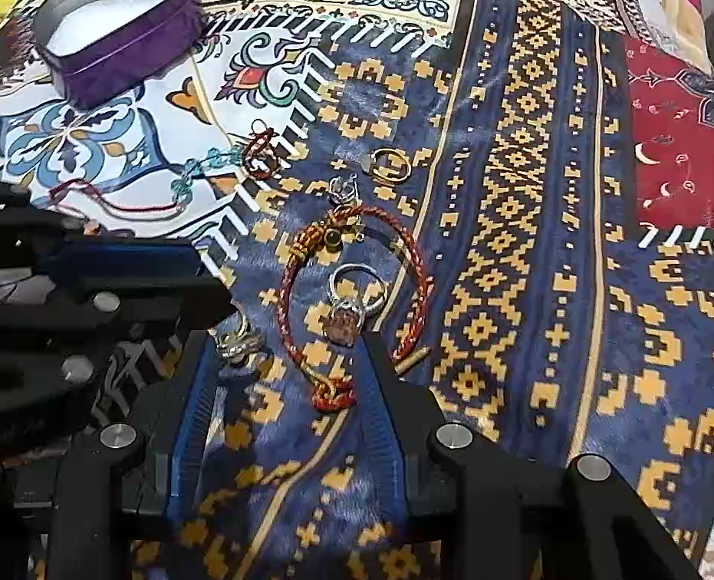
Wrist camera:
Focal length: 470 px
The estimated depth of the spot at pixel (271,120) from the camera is 206 mm.
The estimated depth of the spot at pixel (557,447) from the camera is 105 mm.
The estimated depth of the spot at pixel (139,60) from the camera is 198 mm.
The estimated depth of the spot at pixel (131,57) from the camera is 193 mm.
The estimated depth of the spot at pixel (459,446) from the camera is 82 mm.
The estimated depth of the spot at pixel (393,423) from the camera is 89 mm.
